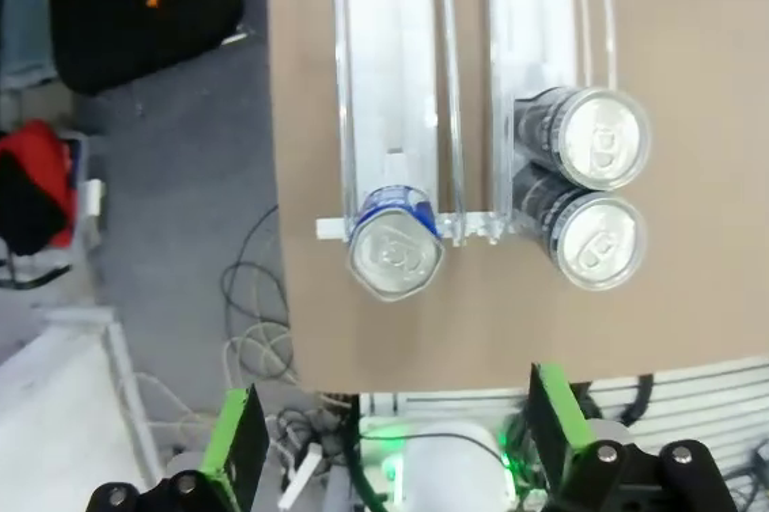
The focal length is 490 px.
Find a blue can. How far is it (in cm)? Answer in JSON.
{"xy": [396, 256], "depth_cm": 27.3}
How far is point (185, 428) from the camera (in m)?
1.56
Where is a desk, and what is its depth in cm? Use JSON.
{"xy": [701, 8], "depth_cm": 34.5}
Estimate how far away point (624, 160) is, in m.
0.25
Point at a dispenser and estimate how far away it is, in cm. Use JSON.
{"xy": [386, 64], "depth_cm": 37.5}
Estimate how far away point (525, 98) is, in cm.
35.6
